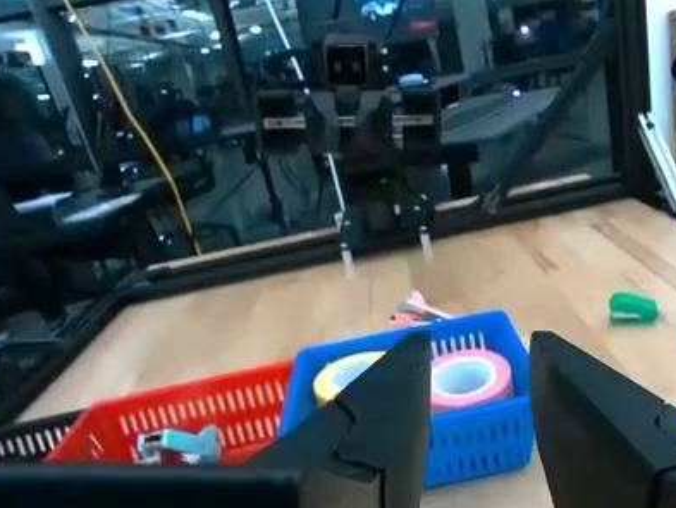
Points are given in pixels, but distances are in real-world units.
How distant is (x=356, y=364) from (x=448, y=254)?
345 millimetres

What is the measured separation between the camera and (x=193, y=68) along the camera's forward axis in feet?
10.536

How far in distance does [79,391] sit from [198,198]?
2859 mm

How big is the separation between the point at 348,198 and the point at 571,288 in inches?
13.53

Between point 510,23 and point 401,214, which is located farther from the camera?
point 510,23

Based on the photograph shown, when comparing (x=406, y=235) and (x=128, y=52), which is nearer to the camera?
(x=406, y=235)

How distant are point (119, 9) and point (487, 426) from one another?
3392 millimetres

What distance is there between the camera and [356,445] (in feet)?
0.204

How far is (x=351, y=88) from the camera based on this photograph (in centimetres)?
57.1

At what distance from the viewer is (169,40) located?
316.8 centimetres

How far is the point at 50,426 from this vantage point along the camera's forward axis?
0.423 metres

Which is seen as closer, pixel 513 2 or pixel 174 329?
pixel 174 329

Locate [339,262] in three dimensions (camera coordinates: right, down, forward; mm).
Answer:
(6, 12, 769)

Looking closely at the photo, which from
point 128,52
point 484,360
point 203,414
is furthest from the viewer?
point 128,52

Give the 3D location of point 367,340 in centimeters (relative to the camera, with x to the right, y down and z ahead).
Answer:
(2.3, 6.2, 40.5)

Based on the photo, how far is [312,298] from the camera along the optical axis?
67.0 centimetres

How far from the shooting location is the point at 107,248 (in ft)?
7.702

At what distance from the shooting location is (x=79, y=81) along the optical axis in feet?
10.322

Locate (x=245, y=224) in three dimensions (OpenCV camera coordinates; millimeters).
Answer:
(-524, -169, 3386)

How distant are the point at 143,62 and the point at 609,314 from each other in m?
3.216

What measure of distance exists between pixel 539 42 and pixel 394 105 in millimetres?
2839

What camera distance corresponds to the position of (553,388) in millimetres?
84

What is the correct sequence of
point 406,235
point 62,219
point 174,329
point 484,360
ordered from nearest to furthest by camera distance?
point 484,360, point 174,329, point 406,235, point 62,219
